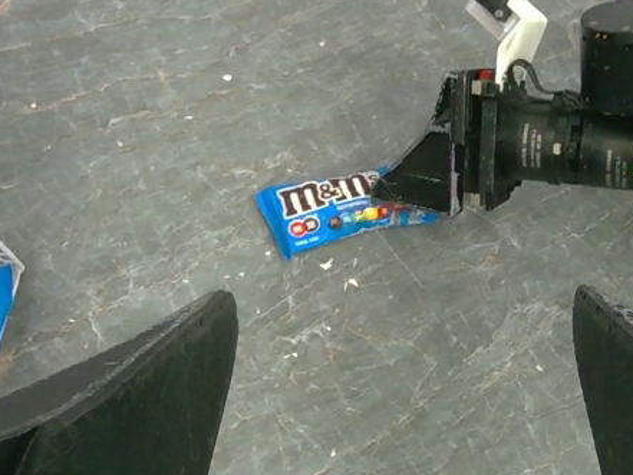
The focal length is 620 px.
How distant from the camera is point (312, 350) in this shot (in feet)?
1.507

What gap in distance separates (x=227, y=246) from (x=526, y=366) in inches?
9.76

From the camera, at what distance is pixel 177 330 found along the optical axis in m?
0.119

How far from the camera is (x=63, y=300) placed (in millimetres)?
469

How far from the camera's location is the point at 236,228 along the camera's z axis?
0.502 m

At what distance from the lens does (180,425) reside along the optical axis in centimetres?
11.6

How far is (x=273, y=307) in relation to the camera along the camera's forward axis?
1.552 feet

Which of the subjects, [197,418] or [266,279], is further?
[266,279]

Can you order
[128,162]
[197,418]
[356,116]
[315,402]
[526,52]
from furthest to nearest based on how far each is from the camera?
1. [356,116]
2. [128,162]
3. [315,402]
4. [526,52]
5. [197,418]

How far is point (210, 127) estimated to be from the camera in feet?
1.789

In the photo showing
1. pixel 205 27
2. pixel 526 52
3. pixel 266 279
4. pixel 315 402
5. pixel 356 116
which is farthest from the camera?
pixel 205 27

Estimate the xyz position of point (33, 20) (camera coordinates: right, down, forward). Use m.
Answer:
(-0.246, -0.192, 0.585)

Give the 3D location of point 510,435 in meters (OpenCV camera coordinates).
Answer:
(0.141, 0.144, 0.436)

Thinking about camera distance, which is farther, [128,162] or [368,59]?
[368,59]

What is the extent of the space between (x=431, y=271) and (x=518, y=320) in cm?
8.0

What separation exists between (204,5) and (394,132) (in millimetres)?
224

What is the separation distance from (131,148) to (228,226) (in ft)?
0.350

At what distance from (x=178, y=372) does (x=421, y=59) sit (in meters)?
0.536

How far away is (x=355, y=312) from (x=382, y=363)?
0.147 ft

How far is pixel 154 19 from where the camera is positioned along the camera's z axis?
0.597 m

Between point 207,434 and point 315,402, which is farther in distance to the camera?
point 315,402

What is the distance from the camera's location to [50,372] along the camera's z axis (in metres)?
0.446

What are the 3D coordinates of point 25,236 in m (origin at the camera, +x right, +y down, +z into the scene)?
(-0.211, -0.001, 0.490)
